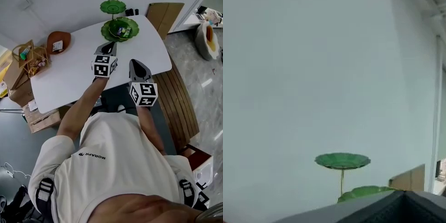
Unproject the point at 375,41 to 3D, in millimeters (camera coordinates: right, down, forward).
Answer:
(229, -463, 844)

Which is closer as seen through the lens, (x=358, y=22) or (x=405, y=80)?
(x=358, y=22)

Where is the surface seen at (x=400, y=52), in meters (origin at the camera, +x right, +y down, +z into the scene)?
(0.489, -0.495, 0.990)

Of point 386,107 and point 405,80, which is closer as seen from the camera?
point 386,107

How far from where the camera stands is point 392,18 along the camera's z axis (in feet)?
3.05

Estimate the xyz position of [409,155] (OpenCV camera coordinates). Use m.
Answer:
(0.642, 0.396, 1.064)

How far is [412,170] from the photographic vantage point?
3.483ft

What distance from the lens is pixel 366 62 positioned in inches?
32.12

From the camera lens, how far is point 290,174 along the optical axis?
609 mm

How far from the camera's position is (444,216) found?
4.4cm

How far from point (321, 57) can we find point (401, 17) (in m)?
0.87

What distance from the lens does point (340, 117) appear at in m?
0.74

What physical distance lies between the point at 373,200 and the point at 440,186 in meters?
2.44

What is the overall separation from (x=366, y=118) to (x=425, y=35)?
1264mm

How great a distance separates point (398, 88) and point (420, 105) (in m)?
0.41

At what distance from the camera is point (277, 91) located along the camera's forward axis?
23.53 inches

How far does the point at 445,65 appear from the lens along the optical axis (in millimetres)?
1954

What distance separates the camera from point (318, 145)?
0.68m

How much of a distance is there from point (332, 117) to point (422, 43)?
4.149 ft

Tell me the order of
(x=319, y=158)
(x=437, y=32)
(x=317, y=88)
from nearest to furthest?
(x=319, y=158), (x=317, y=88), (x=437, y=32)

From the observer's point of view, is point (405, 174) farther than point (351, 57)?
Yes

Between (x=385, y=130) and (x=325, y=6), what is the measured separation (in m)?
0.82

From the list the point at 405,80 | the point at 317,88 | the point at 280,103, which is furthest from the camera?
the point at 405,80
